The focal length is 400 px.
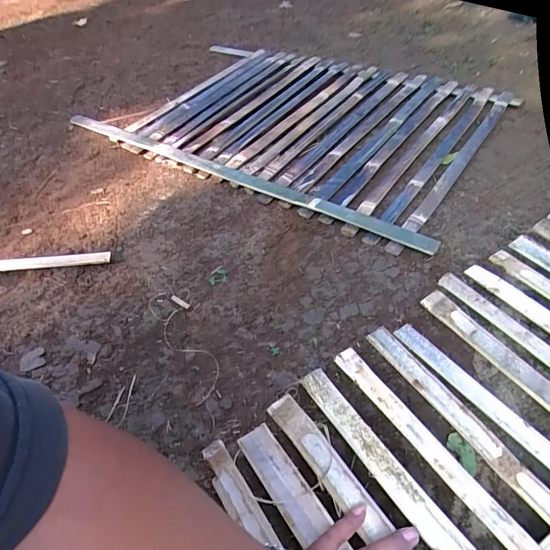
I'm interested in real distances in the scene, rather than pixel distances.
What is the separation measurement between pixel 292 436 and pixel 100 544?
30.2 cm

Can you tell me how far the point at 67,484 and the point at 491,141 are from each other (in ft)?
3.304

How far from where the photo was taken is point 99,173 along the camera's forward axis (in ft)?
3.132

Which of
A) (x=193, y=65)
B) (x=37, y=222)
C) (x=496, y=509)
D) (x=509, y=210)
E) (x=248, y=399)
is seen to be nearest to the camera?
(x=496, y=509)

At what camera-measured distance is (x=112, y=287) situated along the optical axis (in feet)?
2.273

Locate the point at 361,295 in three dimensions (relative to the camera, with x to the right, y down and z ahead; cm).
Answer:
(13.5, 3.2, 62.8)

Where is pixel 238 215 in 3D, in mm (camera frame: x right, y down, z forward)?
(-72, -118, 793)

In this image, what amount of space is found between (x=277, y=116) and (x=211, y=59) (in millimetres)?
508

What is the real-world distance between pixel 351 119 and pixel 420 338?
0.668m

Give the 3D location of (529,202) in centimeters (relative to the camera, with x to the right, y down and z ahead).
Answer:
(48.5, -13.8, 77.1)

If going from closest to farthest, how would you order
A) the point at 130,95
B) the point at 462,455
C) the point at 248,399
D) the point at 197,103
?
1. the point at 462,455
2. the point at 248,399
3. the point at 197,103
4. the point at 130,95

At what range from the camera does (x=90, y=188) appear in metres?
0.923

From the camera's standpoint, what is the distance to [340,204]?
776mm

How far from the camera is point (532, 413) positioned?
49.2 cm

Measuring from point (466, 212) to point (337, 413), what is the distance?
50.6cm

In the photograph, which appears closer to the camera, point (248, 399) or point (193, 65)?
point (248, 399)

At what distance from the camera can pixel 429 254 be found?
2.168ft

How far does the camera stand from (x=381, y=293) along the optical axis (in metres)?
0.629

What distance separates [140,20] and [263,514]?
210.8 centimetres

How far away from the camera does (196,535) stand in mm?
207

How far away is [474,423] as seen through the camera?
0.422 meters

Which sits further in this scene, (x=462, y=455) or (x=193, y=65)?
(x=193, y=65)

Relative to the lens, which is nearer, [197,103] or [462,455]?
[462,455]
